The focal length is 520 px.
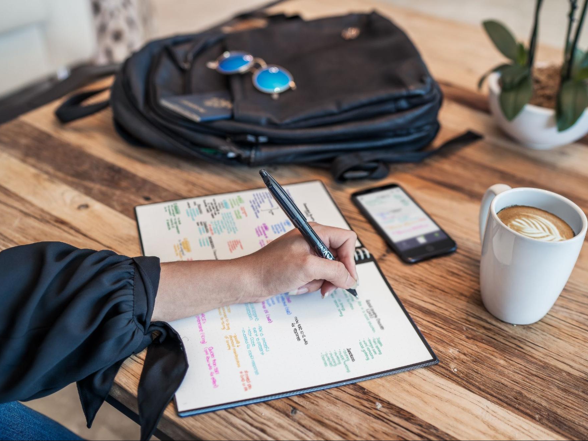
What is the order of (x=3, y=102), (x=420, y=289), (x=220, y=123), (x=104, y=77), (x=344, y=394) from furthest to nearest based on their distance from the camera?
(x=3, y=102) > (x=104, y=77) > (x=220, y=123) > (x=420, y=289) > (x=344, y=394)

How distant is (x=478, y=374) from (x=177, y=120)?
597 mm

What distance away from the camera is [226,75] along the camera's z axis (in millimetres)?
958

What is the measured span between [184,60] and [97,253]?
519 mm

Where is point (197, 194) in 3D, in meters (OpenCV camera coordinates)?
(-0.15, -0.04, 0.82)

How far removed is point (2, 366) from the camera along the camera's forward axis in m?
0.52

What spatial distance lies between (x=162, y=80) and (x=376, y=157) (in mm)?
404

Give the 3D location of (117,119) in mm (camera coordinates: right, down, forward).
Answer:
(-304, -174, 909)

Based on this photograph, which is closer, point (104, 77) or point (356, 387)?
point (356, 387)

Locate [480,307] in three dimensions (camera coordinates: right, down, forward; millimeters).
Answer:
(232, 108, 642)

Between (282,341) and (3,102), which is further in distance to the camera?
(3,102)

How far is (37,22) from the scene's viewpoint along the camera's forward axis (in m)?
2.03

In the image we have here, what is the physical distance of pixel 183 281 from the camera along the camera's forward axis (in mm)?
608

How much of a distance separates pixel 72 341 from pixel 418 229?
472mm

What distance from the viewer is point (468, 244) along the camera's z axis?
2.40 feet

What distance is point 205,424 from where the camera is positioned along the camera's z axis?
51cm

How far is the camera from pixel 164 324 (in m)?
0.59

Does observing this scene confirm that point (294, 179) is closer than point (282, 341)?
No

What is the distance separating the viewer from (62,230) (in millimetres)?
739

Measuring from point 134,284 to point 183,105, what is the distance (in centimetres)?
38

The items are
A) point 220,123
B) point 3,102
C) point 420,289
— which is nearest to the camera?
point 420,289

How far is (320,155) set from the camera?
0.87 m

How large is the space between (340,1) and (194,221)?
39.3 inches
